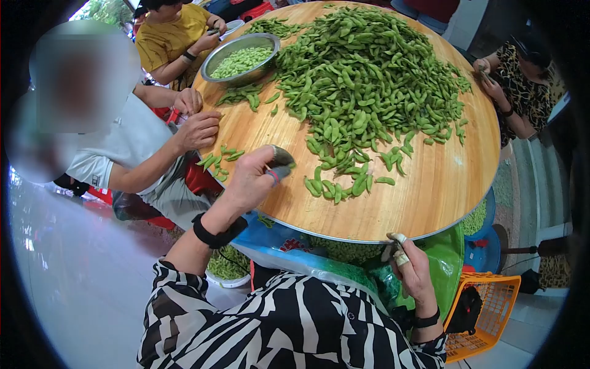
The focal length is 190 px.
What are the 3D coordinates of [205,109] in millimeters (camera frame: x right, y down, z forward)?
(-273, -249, 478)

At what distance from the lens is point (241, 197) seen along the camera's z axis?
0.26m

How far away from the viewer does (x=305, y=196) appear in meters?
0.38

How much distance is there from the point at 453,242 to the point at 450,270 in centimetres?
8.0

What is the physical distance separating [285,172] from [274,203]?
9.8 cm

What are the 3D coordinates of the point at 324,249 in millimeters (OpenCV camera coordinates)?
(79, 163, 518)

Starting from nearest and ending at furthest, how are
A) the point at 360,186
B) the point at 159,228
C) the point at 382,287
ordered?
the point at 360,186 < the point at 382,287 < the point at 159,228

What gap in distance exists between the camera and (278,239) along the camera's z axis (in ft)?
1.63

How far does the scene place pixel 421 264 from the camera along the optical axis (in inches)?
9.67

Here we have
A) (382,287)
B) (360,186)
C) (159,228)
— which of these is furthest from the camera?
(159,228)

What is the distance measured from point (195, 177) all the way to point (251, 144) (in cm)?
53.6

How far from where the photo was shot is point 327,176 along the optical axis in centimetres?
38.0

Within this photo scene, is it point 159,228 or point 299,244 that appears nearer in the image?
point 299,244

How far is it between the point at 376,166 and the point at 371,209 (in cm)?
9.2

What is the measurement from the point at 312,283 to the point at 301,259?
0.366ft

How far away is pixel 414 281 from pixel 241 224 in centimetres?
32.8

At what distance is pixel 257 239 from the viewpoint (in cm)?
49.2

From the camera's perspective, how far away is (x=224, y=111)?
46.1 cm

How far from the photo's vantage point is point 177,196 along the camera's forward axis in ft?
2.12

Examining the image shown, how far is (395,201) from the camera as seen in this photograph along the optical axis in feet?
1.15

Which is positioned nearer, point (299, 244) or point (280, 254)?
point (280, 254)

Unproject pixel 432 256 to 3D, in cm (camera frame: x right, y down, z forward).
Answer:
(38.2, 17.9, 40.7)

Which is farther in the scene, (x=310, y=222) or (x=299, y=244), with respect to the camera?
(x=299, y=244)
